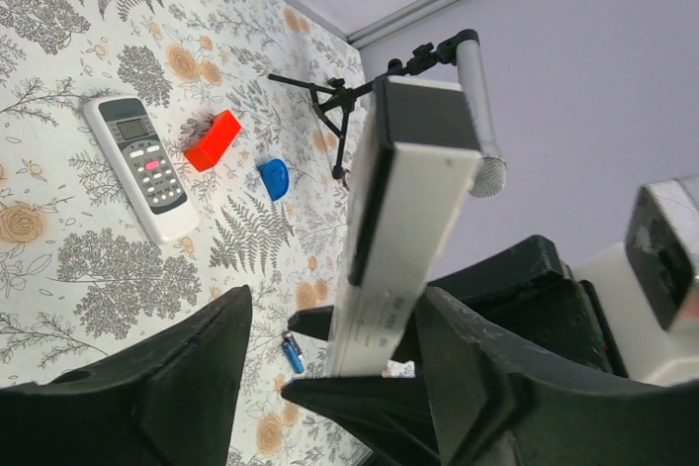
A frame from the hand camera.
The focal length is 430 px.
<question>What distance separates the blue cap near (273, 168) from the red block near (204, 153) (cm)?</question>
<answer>12.0</answer>
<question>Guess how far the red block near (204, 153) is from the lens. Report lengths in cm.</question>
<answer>43.1</answer>
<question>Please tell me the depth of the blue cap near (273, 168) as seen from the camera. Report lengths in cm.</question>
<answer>53.8</answer>
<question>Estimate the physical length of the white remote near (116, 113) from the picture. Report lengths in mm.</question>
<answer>132</answer>
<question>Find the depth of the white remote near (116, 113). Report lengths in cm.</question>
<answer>36.0</answer>
